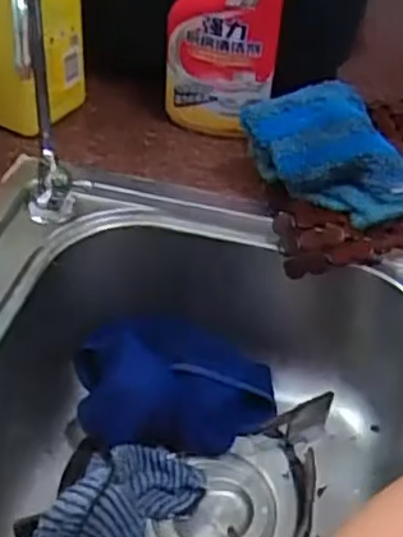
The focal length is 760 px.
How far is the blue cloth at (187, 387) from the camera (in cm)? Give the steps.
Opposite edges: (77, 375), (274, 394)
Physical size: about 16.9 cm
Size in the image = sqrt((274 - 77)^2 + (394 - 375)^2) = 198 px
Depth = focal length * physical size / size in the image = 760 * 16.9 / 198 = 64.9 cm
